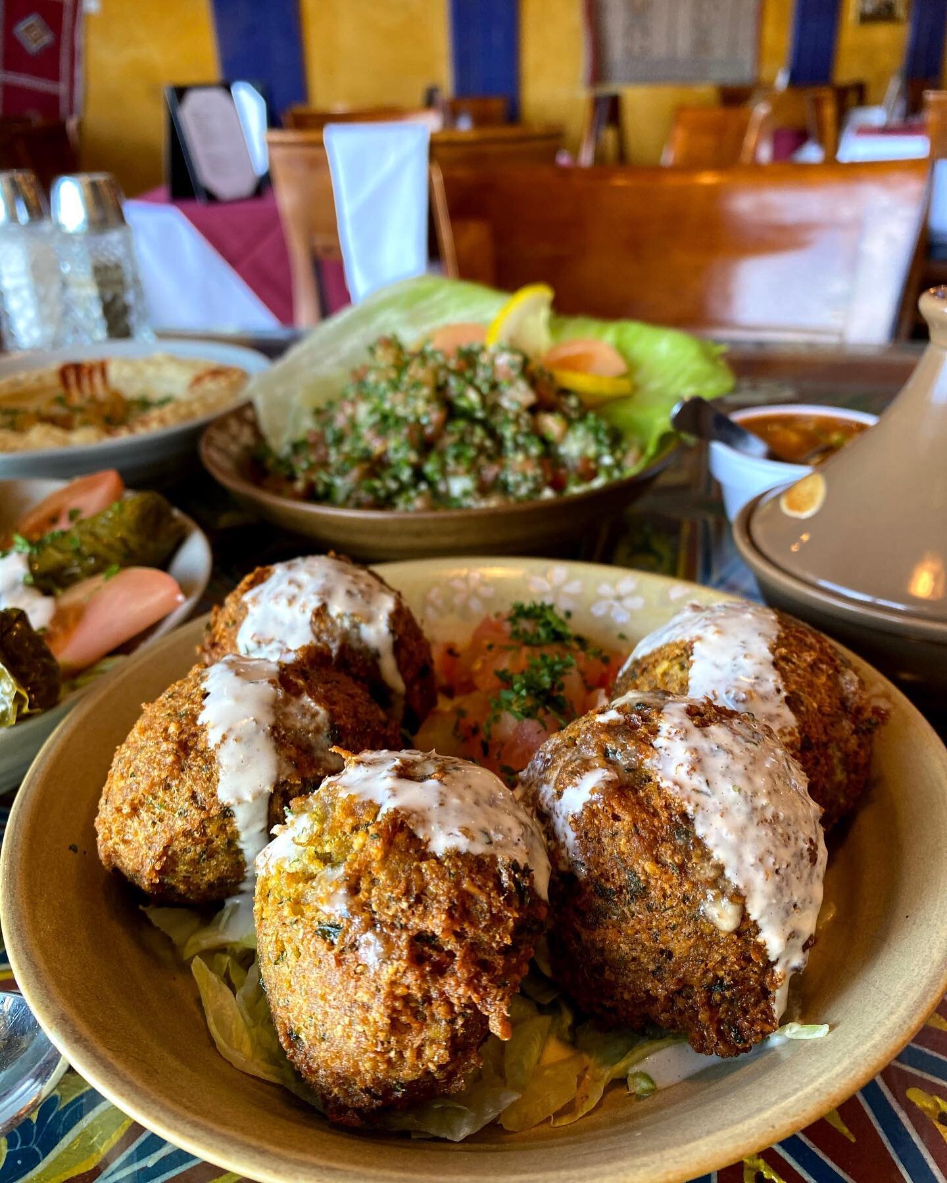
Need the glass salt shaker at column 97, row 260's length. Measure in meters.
About 0.091 m
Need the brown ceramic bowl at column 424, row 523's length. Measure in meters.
About 0.142 m
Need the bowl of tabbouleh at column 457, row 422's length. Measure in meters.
About 0.198 m
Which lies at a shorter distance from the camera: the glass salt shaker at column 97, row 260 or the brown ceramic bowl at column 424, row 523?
The brown ceramic bowl
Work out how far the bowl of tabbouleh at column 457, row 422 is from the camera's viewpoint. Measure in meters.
About 0.468 m
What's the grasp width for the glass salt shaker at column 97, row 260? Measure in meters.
About 0.040 m
